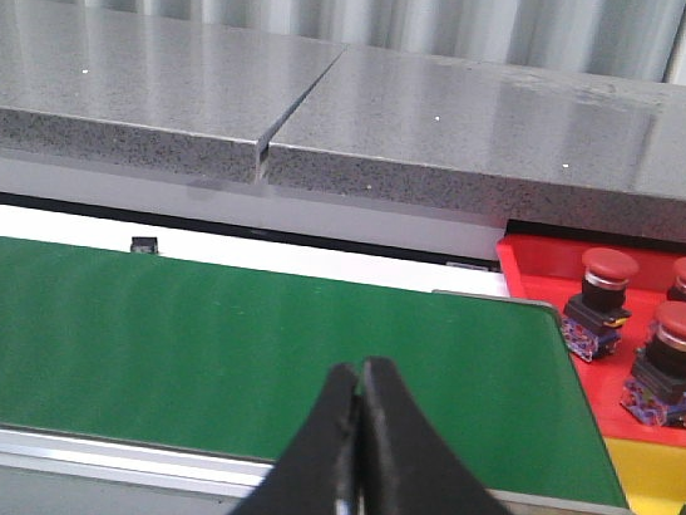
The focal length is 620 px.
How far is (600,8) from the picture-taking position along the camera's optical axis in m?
1.044

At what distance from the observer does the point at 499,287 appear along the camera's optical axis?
53.6 centimetres

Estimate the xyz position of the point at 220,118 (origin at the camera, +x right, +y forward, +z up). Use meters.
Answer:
(-0.114, 0.574, 0.129)

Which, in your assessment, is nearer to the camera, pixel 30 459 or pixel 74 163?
pixel 30 459

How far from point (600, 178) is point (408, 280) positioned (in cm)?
18.7

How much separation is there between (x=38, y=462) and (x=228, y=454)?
78 millimetres

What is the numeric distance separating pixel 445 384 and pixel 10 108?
0.451 meters

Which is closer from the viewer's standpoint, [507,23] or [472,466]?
[472,466]

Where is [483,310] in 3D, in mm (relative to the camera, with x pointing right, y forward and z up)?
(84, 368, -32)

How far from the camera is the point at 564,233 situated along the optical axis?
54.2 cm

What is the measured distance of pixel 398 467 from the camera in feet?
0.257

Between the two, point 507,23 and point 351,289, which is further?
point 507,23

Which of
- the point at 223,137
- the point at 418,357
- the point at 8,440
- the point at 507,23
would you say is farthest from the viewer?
the point at 507,23

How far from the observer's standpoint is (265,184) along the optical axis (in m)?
0.550

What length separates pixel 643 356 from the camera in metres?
0.391

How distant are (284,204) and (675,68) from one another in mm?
855

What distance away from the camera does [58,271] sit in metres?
0.362

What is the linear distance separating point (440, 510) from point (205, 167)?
1.634 ft

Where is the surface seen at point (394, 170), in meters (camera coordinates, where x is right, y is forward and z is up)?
(0.044, 0.521, 0.074)

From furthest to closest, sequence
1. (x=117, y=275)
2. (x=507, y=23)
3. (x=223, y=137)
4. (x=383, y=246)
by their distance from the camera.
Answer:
(x=507, y=23)
(x=383, y=246)
(x=223, y=137)
(x=117, y=275)

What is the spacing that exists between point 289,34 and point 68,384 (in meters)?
0.929

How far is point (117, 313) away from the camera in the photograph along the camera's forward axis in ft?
1.091

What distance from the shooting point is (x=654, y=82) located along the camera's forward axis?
3.402ft
